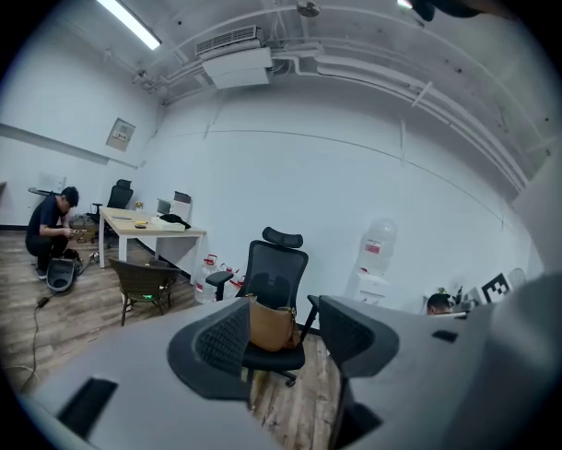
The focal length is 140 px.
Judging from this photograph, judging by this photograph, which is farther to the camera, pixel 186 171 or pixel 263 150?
pixel 186 171

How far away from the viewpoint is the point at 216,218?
5.238 ft

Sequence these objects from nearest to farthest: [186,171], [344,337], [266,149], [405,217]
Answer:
[344,337]
[405,217]
[266,149]
[186,171]

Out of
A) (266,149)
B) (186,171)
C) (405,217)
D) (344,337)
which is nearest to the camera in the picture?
(344,337)

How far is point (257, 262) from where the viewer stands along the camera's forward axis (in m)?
1.145

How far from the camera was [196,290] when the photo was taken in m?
1.313

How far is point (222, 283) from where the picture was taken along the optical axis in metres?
0.662

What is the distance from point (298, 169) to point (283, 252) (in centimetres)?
87.4

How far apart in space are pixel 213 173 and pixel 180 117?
5.797ft

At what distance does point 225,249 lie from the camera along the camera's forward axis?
154.3 centimetres

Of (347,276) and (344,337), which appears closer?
(344,337)

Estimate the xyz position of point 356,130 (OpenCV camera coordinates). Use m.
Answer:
(0.855, -1.086, 1.296)

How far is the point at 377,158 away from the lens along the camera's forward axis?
4.047ft

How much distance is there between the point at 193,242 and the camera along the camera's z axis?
163.3cm

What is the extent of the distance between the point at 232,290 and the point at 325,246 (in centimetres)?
96.6

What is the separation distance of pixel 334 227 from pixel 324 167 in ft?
2.066

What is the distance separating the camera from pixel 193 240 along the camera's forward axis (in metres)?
1.627

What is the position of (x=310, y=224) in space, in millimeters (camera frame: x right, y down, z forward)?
(289, -5, 1361)

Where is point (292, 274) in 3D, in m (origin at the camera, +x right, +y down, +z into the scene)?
(0.096, 0.414, 1.122)

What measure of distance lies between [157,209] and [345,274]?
2.432 meters

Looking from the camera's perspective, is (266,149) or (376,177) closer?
(376,177)

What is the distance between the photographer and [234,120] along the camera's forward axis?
1.641m

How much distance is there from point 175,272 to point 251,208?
95.2cm
